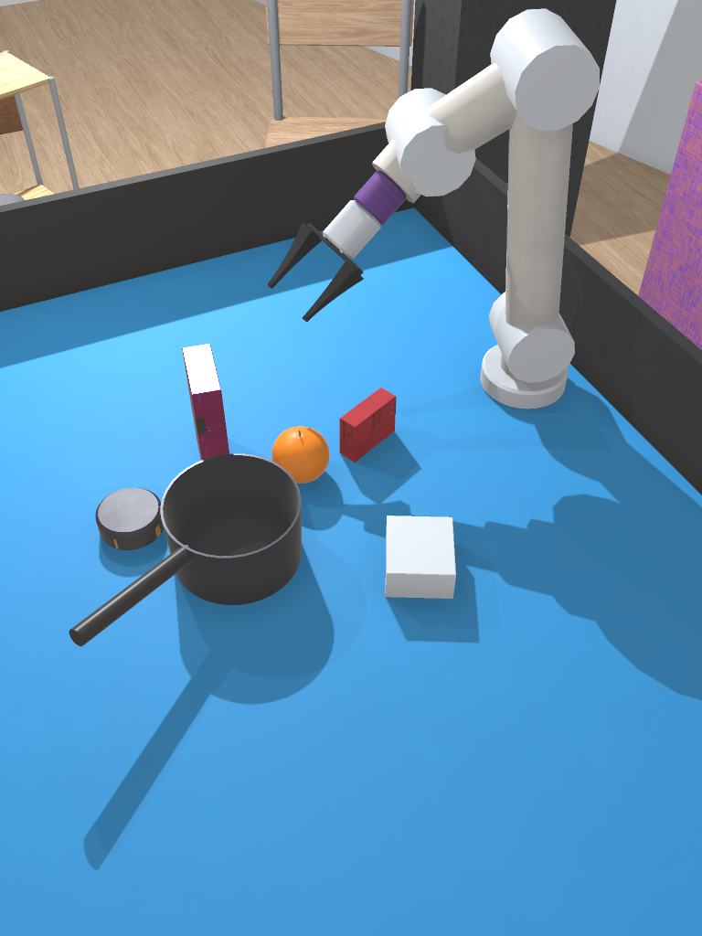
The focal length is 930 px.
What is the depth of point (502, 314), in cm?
135.0
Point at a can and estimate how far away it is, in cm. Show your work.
Pixel: (130, 518)
Opposite edges: (96, 522), (160, 515)
Size in the image = √((160 - 96)² + (522 - 515)²) = 64 px
Actual size ≈ 8.1 cm
Depth = focal length × actual size / size in the image = 930 × 8.1 / 64 = 117.7 cm
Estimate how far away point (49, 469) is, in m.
1.29
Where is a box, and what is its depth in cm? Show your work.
Pixel: (420, 557)
Opposite edges: (420, 516), (420, 597)
Size in the image = 597 - 516 = 81 px
Actual size ≈ 10.2 cm
Depth = focal length × actual size / size in the image = 930 × 10.2 / 81 = 117.1 cm
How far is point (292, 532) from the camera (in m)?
1.11
